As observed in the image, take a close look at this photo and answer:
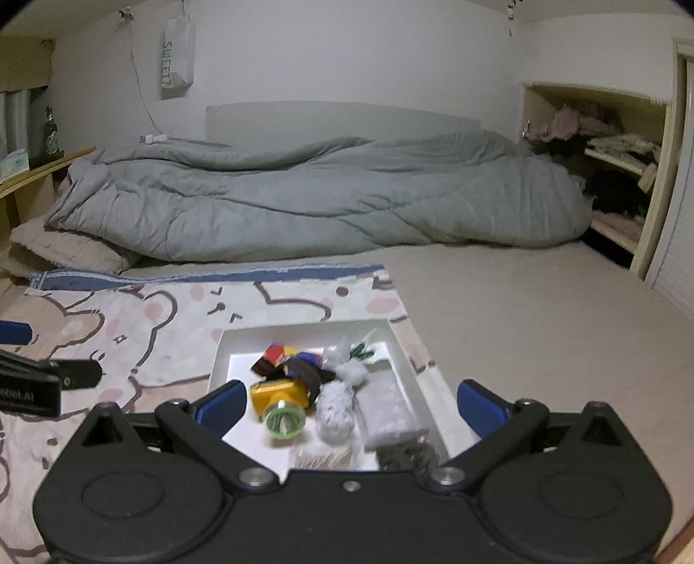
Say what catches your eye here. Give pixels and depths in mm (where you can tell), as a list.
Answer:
- flat grey pouch (385, 410): 396 mm
- shallow white box (223, 350): 483 mm
- yellow toy (277, 394): 382 mm
- dark brown band (304, 370)

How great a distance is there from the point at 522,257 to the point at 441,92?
820mm

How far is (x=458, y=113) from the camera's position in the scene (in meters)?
1.263

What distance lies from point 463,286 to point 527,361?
265 mm

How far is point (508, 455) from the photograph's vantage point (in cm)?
5.9

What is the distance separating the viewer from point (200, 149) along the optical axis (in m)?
0.999

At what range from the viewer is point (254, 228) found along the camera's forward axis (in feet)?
2.697

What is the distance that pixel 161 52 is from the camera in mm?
939

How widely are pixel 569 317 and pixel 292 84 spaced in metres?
1.242

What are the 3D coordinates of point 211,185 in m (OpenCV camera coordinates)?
(-0.407, -0.295, 0.899)

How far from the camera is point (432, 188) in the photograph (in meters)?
0.936

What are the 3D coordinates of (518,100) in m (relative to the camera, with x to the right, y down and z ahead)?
(0.812, -0.890, 1.242)

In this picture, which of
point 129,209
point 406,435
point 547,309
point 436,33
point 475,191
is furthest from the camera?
point 436,33

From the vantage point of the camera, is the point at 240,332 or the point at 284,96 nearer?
the point at 240,332

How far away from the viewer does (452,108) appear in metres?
1.249

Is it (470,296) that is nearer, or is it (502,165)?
(470,296)

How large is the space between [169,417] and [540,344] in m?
0.649

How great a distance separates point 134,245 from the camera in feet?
2.442
